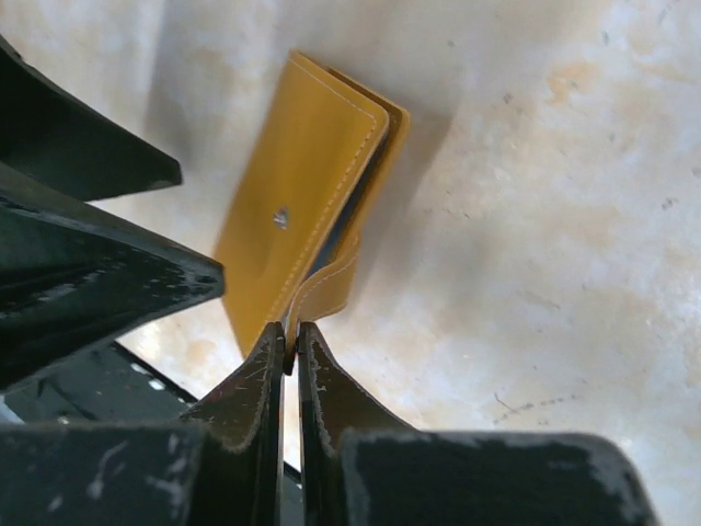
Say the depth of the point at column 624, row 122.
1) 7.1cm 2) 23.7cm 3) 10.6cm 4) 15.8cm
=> 4
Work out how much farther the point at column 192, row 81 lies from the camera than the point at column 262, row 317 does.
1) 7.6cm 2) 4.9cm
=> 2
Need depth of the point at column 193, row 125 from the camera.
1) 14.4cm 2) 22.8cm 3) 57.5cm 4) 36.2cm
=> 2
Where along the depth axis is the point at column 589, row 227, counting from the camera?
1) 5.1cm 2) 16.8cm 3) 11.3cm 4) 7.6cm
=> 2
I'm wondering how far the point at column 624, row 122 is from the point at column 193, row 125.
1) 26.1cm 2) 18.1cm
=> 2
